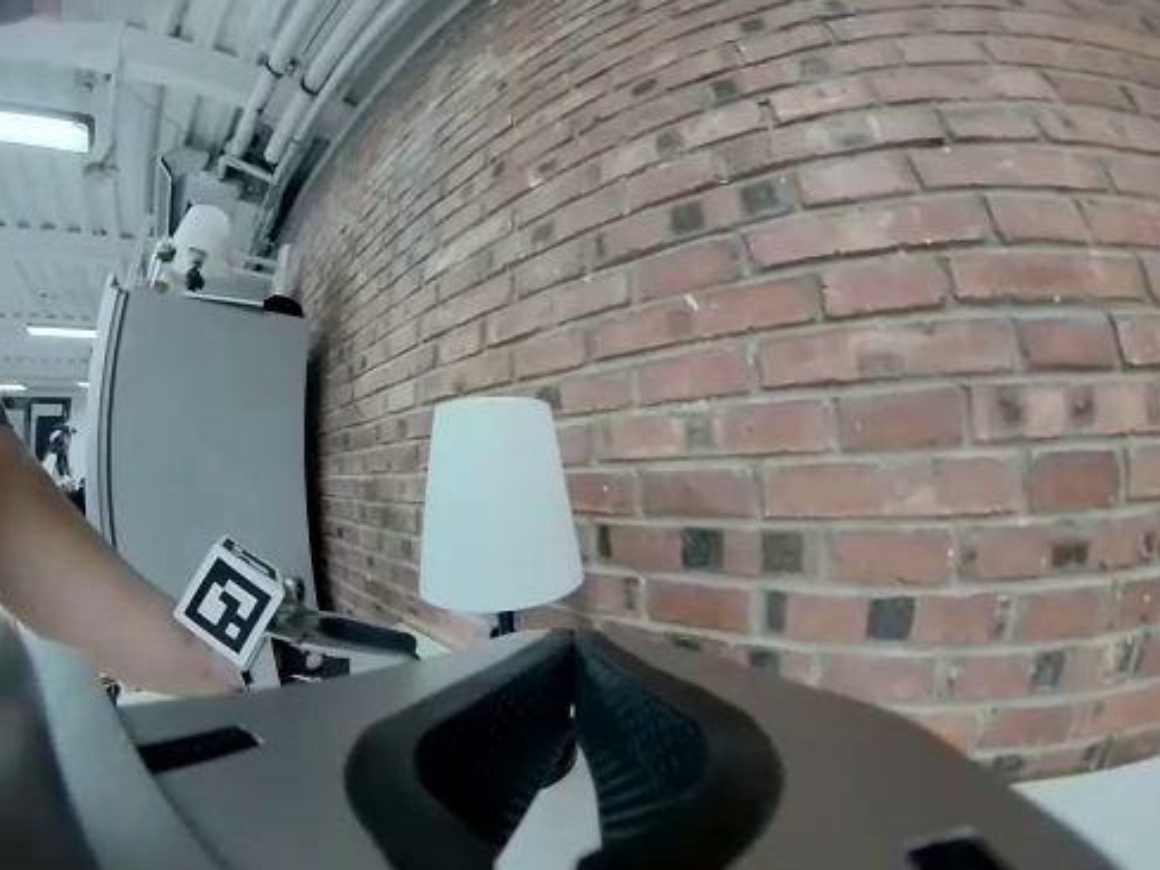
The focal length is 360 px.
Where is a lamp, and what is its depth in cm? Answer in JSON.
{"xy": [500, 536], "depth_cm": 28.7}
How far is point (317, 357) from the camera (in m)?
0.998
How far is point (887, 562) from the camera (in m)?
0.242
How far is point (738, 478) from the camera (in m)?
0.322
